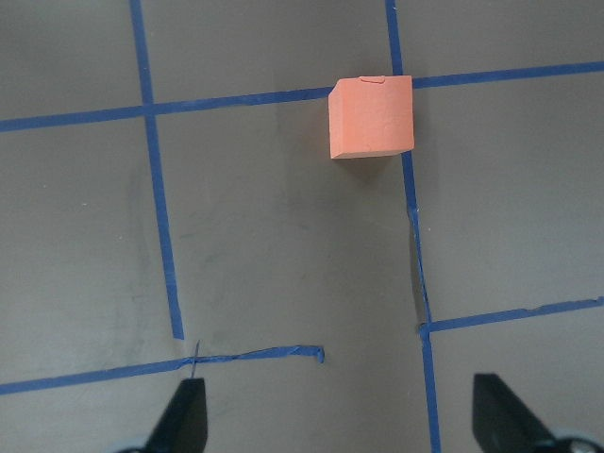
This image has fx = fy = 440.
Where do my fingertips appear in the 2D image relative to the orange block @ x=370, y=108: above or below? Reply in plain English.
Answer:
In the 2D image, the fingertips are below the orange block @ x=370, y=108.
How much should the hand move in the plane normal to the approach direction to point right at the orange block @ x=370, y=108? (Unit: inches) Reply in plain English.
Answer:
To line the gripper up with the orange block @ x=370, y=108 in its own frame, it should move 1.6 in to the right and 5.3 in up.
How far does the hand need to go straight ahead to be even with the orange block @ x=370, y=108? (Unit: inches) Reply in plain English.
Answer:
The along-axis distance from the fingertips to the orange block @ x=370, y=108 works out to 8.4 in.
